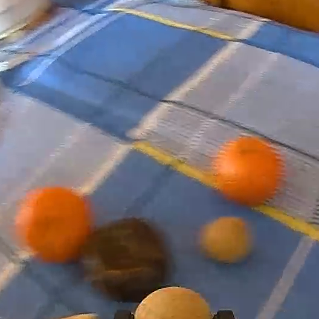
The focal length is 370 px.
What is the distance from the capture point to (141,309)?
10.8 centimetres

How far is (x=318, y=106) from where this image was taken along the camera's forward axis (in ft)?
0.860

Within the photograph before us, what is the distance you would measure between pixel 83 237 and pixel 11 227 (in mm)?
65

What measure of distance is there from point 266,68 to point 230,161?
0.136m

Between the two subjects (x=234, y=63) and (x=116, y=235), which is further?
(x=234, y=63)

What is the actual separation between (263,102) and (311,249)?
0.124 meters

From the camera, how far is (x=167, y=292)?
4.42 inches

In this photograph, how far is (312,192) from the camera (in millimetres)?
211

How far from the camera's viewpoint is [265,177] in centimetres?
19.4

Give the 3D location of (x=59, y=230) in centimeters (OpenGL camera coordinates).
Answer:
(-5.1, -3.5, -18.3)

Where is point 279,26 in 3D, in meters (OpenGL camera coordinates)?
(0.118, 0.139, -0.348)

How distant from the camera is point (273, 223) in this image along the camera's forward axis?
202mm

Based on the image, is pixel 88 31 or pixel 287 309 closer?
pixel 287 309

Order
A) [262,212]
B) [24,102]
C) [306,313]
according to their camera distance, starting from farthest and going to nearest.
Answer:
[24,102] → [262,212] → [306,313]

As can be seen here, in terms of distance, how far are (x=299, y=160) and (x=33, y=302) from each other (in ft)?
0.601

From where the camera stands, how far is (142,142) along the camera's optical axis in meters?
0.255

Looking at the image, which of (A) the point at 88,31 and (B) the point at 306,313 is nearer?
(B) the point at 306,313

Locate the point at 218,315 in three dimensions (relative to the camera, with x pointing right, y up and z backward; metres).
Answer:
(0.019, -0.049, -0.108)

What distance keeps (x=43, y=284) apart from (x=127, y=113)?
0.458 ft

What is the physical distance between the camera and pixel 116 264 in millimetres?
172

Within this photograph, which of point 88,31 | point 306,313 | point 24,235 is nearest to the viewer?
point 306,313

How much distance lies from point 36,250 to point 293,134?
181 mm

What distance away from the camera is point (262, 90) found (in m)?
0.281
